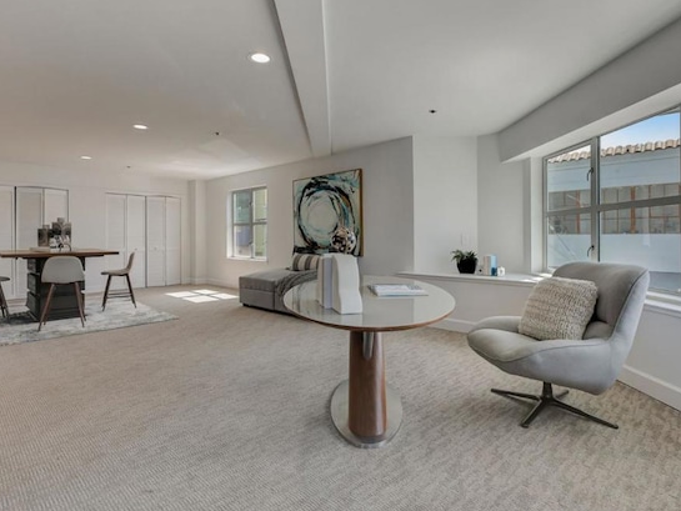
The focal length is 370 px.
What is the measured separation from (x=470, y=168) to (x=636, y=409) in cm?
312

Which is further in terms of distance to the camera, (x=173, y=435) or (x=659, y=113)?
(x=659, y=113)

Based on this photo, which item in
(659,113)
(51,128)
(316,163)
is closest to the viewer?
(659,113)

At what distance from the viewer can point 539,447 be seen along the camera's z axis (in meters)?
1.91

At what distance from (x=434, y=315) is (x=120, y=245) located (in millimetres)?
7527

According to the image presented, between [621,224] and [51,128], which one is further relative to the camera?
[51,128]

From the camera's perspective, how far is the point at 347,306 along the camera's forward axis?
170cm

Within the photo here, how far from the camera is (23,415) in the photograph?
232 cm

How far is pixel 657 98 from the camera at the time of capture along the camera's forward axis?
2446 millimetres

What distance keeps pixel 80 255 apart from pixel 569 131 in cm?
570

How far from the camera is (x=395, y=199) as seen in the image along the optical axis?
487 cm

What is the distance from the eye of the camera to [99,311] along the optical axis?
5.35 m

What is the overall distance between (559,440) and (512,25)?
241 cm

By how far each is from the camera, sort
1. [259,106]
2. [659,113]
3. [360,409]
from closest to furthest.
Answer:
[360,409], [659,113], [259,106]

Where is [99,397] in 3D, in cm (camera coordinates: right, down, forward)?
(-162, 96, 256)

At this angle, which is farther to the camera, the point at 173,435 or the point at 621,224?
the point at 621,224

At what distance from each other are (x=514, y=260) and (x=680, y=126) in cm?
206

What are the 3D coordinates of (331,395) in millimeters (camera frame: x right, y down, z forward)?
(-56, 947, 2536)

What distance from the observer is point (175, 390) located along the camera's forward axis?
8.75 feet

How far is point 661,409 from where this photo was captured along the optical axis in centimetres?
233

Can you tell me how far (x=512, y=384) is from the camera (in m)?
2.72

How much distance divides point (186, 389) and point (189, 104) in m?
2.60

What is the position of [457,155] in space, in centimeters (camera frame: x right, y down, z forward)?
(148, -126, 465)
